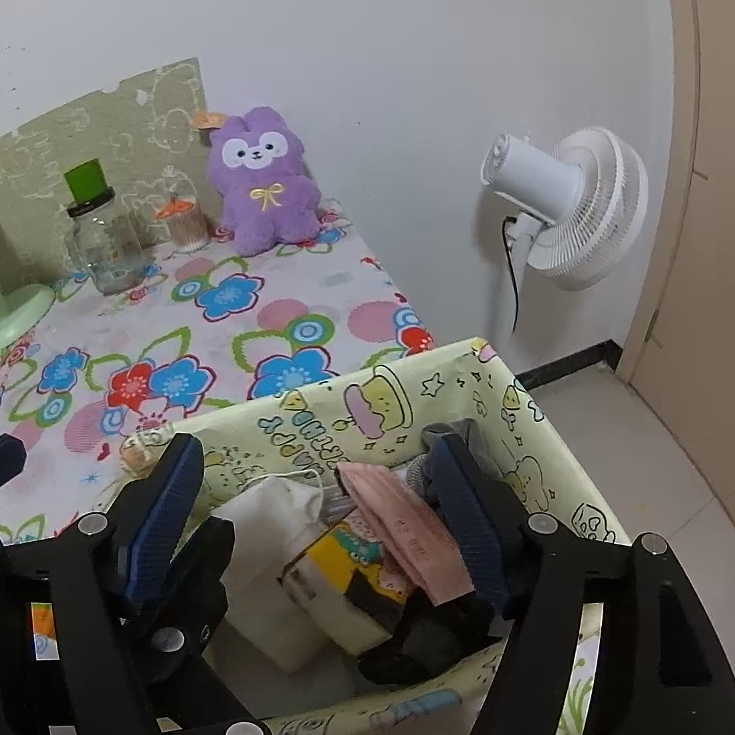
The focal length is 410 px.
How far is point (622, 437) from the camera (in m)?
0.96
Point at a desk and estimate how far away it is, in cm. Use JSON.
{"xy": [293, 305], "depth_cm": 43.9}
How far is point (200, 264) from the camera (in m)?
0.56
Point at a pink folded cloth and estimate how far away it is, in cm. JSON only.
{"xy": [404, 536], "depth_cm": 17.0}
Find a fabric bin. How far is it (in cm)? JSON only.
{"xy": [387, 406], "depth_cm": 21.1}
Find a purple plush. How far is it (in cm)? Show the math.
Position in the image: (265, 181)
Opposite edges: (217, 191), (307, 168)
Apparent size = sqrt((307 - 217)**2 + (191 - 168)**2) = 93 px
Actual size ~ 12.9 cm
Depth = focal length * actual size / apparent size = 410 * 12.9 / 93 = 56.9 cm
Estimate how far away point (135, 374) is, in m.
0.39
